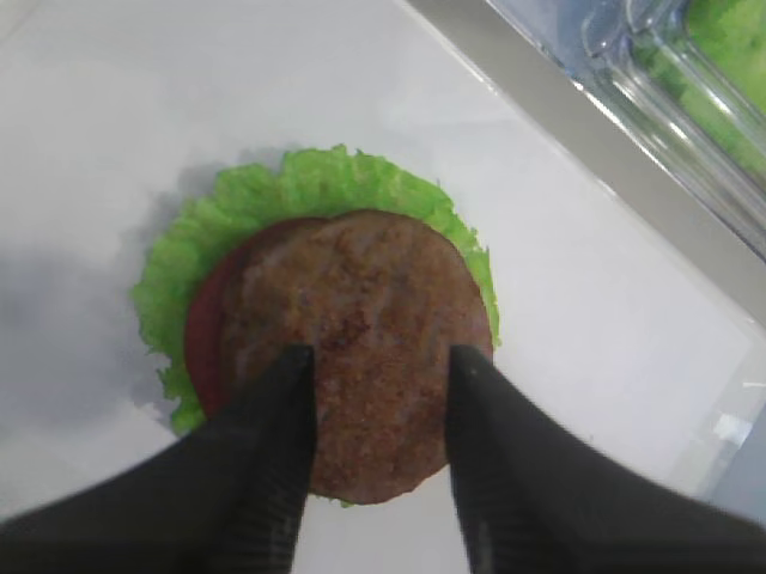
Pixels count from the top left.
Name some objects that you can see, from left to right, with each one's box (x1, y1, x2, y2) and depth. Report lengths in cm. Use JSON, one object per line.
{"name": "clear plastic container", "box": [0, 0, 766, 574], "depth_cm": 19.5}
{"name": "green lettuce leaf", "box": [132, 146, 499, 434], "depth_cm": 18.4}
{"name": "brown burger patty", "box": [221, 210, 492, 503], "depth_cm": 15.2}
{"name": "clear plastic container", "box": [491, 0, 766, 258], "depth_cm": 20.0}
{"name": "green lettuce leaf", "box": [634, 0, 766, 175], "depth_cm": 20.0}

